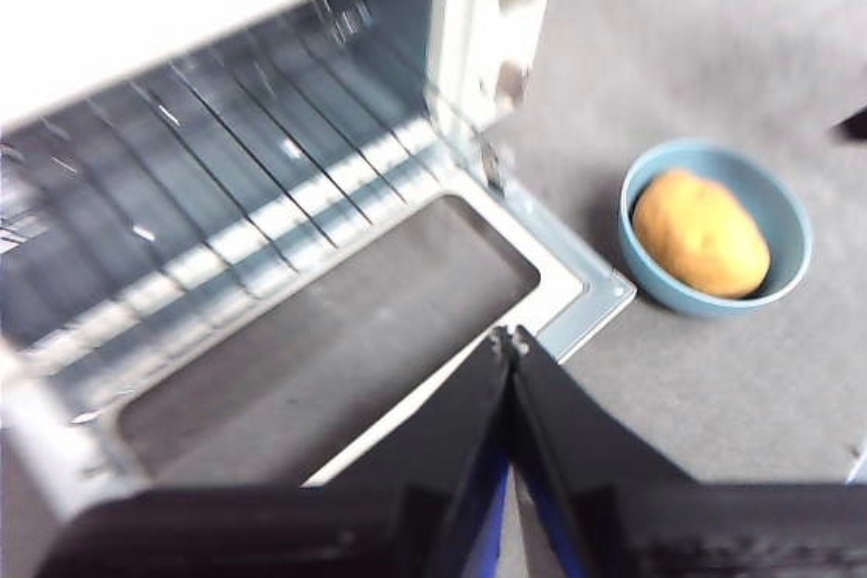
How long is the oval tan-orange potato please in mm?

about 92 millimetres

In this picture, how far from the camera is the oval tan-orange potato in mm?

about 433 millimetres

